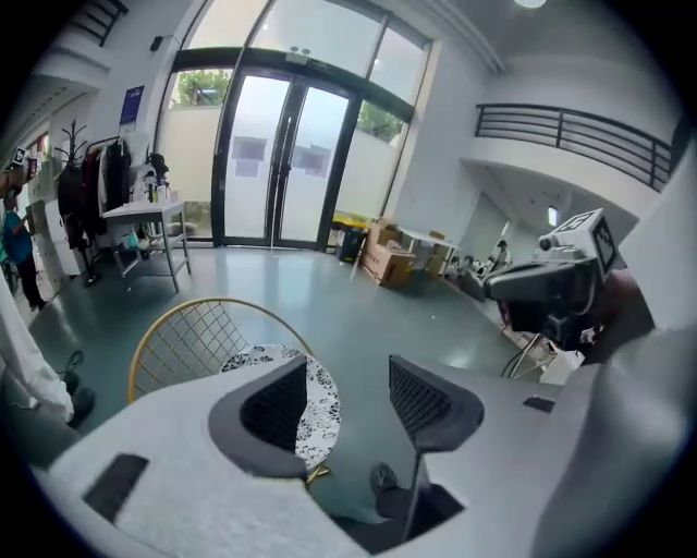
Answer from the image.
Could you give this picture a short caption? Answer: Gripper's view of a bright entrance hall
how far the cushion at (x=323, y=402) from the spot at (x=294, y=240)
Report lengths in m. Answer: 2.33 meters
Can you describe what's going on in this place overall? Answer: This is a wide fisheye view of a bright indoor hall with a grey-green floor, white walls and tall glass double doors. A gold-framed chair with a patterned seat stands near the gripper, with clothes on a rack to the left and cardboard boxes to the right of the doors. A few people are partly visible around the edges.
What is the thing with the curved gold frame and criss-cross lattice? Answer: A chair
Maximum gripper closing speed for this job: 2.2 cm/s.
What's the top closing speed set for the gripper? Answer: 2.2 cm/s
